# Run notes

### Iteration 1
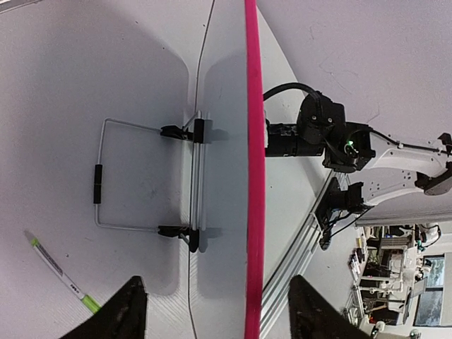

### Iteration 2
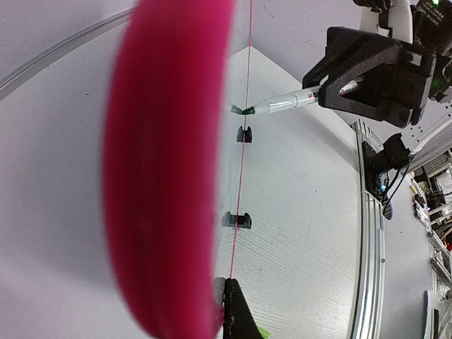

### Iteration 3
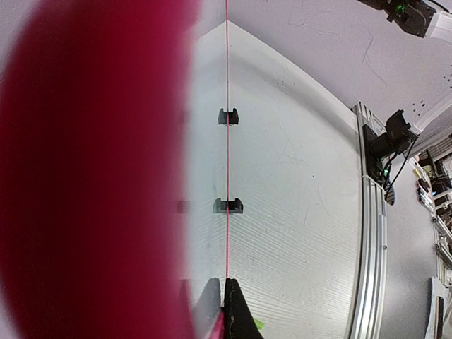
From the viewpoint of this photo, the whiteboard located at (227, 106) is 429mm away.
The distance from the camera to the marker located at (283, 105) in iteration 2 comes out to 129mm.
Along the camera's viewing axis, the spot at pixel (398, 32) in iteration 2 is 140mm out.
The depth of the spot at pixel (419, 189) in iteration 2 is 818mm.
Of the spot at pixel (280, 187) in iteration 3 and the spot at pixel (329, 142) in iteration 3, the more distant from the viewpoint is the spot at pixel (329, 142) in iteration 3.
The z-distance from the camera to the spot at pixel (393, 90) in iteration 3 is 603mm.
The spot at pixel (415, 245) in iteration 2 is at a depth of 582mm.
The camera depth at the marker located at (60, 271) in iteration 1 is 246mm.
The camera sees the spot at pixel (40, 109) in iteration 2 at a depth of 277mm.
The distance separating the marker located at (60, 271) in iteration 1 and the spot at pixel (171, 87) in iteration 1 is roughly 342mm.
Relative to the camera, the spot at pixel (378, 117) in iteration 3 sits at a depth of 693mm.
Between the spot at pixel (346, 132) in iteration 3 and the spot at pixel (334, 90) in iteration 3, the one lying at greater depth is the spot at pixel (334, 90) in iteration 3.
